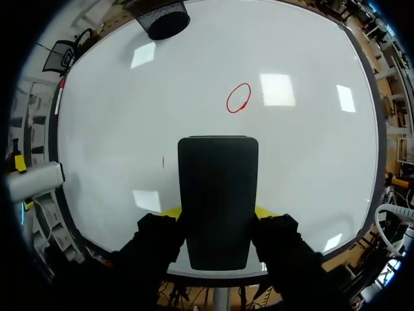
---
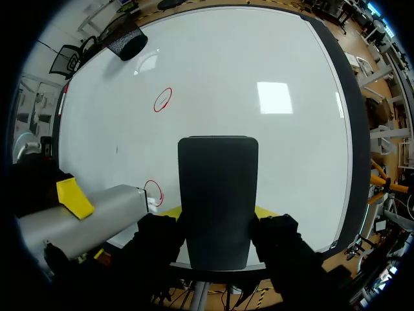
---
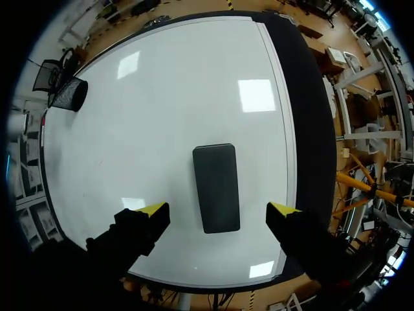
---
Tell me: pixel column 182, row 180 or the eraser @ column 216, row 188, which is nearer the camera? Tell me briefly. The eraser @ column 216, row 188 is closest.
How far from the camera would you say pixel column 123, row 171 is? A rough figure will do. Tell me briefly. 19 cm or so.
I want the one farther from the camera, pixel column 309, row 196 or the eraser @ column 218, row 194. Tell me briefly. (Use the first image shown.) It would be pixel column 309, row 196.
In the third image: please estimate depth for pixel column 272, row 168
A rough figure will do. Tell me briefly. 18 cm, roughly.
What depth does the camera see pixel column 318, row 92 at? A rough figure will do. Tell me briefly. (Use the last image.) About 17 cm from the camera.
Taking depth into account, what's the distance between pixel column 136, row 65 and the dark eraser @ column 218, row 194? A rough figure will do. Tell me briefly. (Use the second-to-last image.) I get 30 cm.
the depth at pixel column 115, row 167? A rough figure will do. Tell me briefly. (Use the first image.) Approximately 18 cm.
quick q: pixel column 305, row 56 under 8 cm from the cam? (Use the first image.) No
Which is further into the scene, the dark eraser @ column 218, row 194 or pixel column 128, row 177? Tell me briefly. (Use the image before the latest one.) Pixel column 128, row 177, it's more distant.
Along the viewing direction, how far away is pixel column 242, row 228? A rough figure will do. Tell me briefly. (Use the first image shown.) 9 cm or so.
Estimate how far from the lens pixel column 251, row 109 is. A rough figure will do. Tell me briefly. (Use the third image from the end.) Somewhere near 16 cm.
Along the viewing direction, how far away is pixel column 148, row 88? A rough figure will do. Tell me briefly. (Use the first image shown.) The camera is 17 cm from pixel column 148, row 88.
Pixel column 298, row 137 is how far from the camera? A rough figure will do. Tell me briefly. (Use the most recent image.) Somewhere near 18 cm.
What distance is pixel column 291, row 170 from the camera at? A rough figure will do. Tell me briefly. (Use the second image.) 18 cm.
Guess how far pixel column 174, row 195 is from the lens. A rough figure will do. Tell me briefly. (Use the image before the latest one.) Roughly 20 cm from the viewpoint.
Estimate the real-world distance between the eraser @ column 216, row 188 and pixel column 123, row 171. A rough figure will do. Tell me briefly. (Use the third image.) The distance is about 16 cm.
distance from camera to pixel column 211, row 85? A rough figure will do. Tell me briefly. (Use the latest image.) Close to 18 cm.
